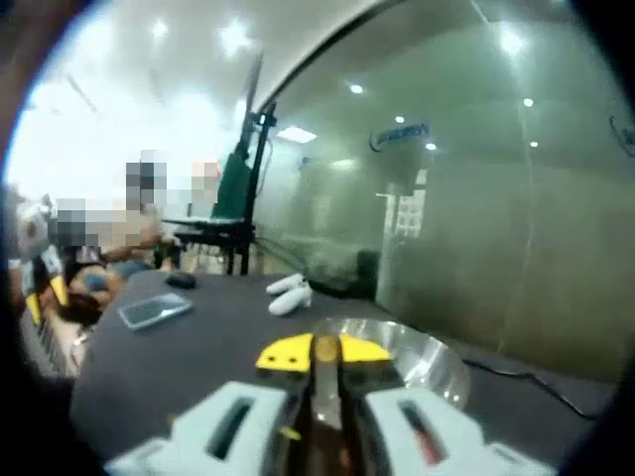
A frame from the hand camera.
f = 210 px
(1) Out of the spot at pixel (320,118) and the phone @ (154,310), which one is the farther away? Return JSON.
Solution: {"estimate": "spot at pixel (320,118)"}
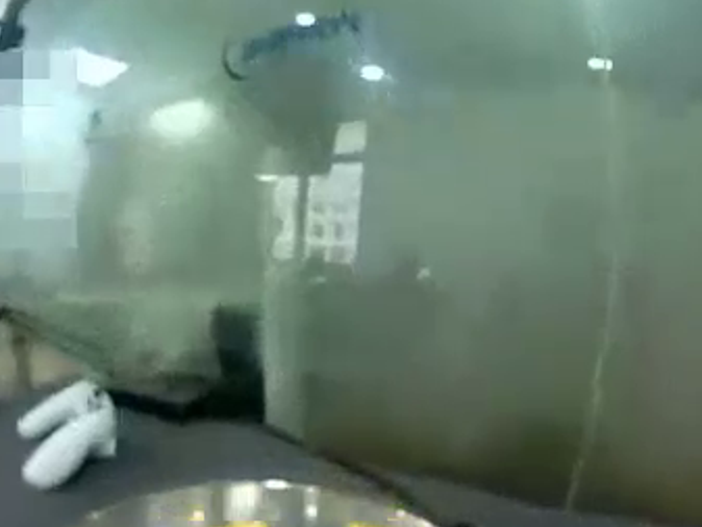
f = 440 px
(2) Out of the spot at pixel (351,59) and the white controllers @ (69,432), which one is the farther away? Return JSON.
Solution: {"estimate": "spot at pixel (351,59)"}
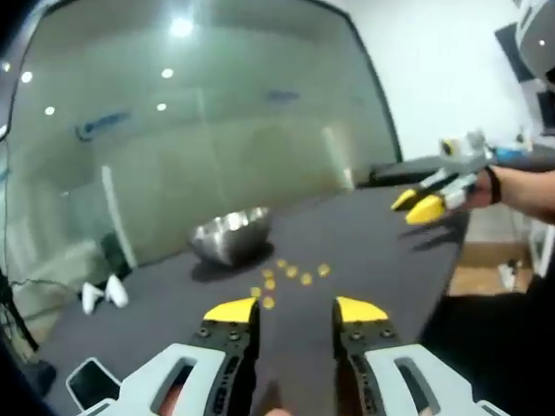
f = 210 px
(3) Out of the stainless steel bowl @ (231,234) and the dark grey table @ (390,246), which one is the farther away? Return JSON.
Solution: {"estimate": "stainless steel bowl"}
